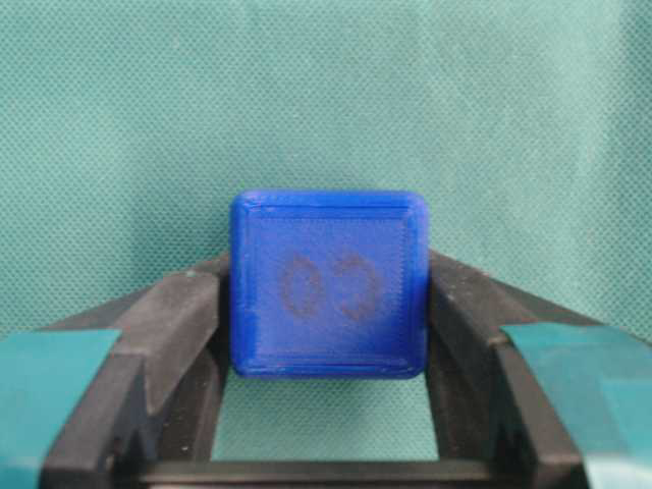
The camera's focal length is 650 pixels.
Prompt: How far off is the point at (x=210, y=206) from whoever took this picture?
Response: approx. 17.1 cm

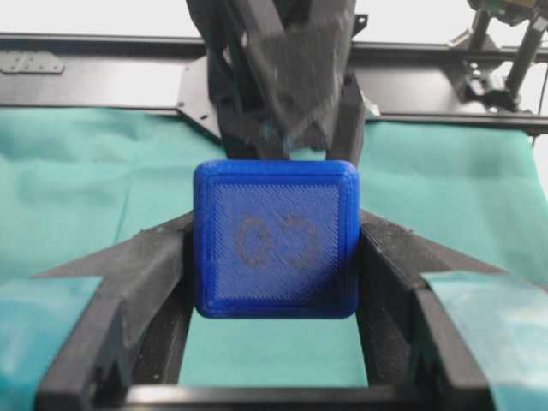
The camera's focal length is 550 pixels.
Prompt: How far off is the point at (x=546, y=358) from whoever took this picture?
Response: approx. 8.9 cm

